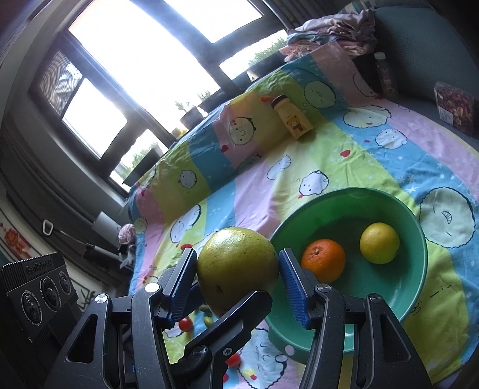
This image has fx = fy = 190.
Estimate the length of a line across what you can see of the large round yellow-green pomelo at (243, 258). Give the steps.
Physical span ~ 5.1 cm
Edge pixels: (199, 284), (271, 243)
Span in the image = sqrt((271 - 199)**2 + (284 - 243)**2) = 83 px
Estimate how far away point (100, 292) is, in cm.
177.9
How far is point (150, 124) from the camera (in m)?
1.115
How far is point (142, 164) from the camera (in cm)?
134.5
